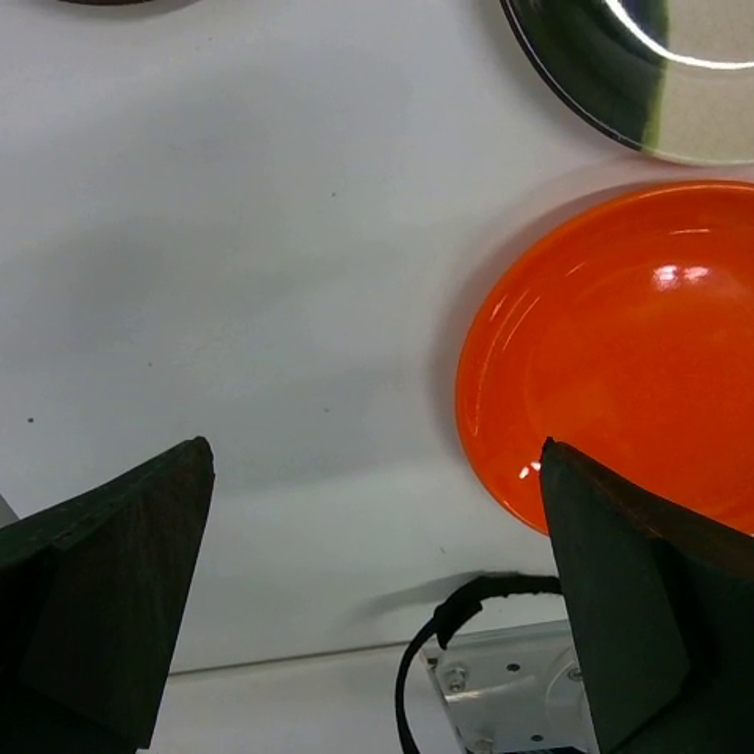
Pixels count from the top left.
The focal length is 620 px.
Q1. To get the orange-red plate at 698,333 out of the picture by the longest sideways route, do I slide it left or right?
Options: right | left
A1. left

Q2. With x growing to the right, is centre_x minus the teal patterned plate at 698,82's x less than zero?
Options: yes | no
A2. yes

